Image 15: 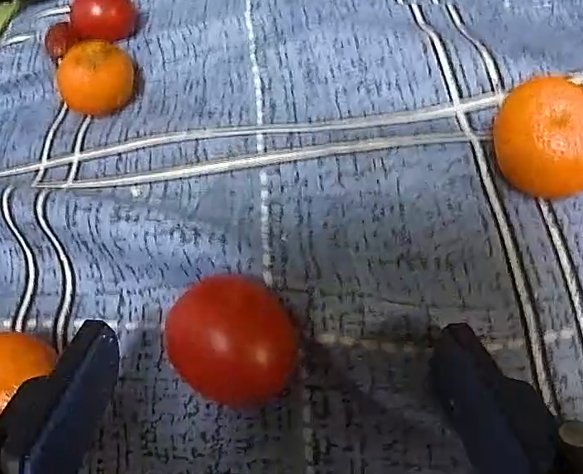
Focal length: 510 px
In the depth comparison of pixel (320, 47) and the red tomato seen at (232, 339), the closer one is the red tomato seen at (232, 339).
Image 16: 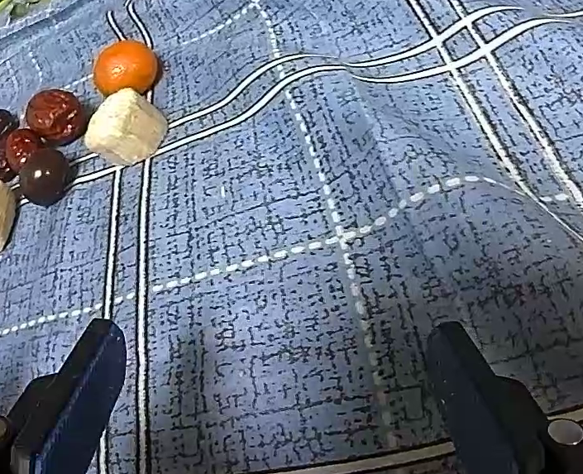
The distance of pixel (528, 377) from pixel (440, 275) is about 4 cm.
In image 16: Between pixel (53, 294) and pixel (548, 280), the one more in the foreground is pixel (548, 280).
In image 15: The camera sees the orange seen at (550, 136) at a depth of 12 cm.
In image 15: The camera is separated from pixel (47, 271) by 15 cm.
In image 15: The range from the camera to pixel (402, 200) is 15 cm.
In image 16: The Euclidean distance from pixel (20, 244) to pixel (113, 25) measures 16 cm.
